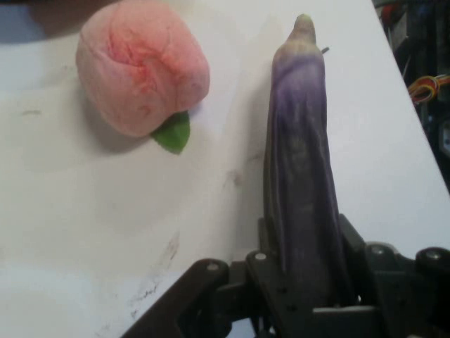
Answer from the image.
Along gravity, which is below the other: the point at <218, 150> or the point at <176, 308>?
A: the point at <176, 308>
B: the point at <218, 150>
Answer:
B
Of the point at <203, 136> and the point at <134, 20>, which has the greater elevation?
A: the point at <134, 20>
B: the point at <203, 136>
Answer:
A
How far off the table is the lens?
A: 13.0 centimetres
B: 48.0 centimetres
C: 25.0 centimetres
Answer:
C
